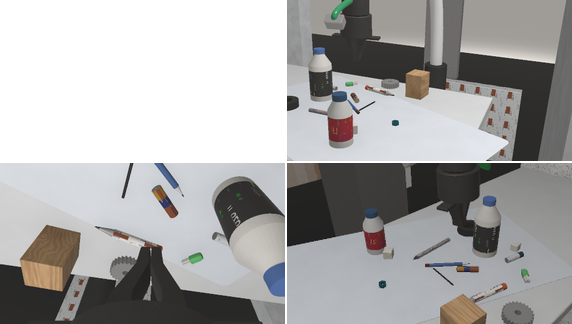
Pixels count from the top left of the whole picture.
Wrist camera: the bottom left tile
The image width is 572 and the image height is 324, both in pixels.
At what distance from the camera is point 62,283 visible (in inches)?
11.32

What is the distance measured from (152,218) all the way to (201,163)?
105 mm

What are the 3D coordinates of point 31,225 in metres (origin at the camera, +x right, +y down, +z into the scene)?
(-0.173, -0.029, 0.313)

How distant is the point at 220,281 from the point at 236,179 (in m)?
0.230

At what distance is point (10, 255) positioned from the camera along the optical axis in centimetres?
36.5

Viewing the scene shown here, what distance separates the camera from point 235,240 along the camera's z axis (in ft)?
0.574

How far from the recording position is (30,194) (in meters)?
0.272

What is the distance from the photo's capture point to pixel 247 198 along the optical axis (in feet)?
0.615

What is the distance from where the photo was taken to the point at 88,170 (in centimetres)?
24.0

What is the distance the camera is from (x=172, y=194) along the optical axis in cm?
25.2

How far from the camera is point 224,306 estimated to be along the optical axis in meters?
2.055

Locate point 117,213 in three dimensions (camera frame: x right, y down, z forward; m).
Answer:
(-0.036, -0.045, 0.282)
